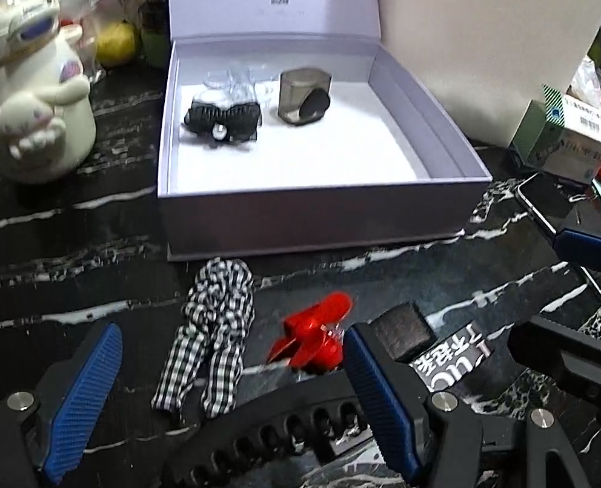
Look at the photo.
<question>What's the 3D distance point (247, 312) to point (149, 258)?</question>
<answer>about 8.1 cm</answer>
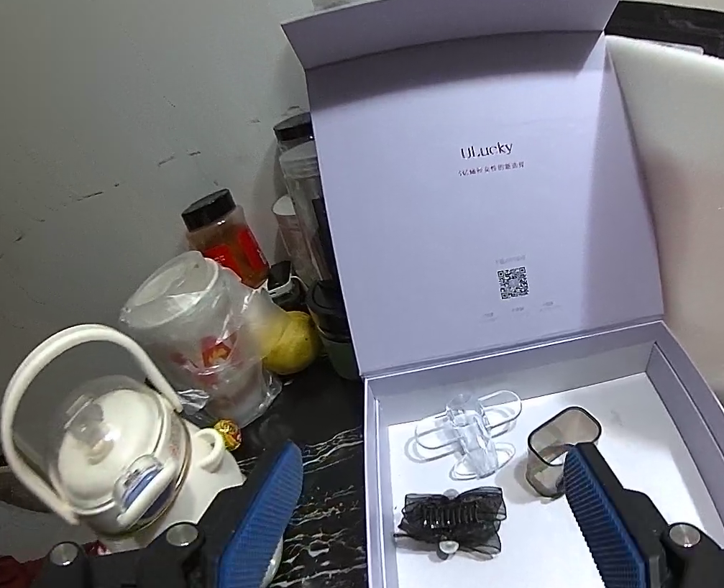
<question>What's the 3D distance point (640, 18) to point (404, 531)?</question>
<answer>about 41.9 cm</answer>
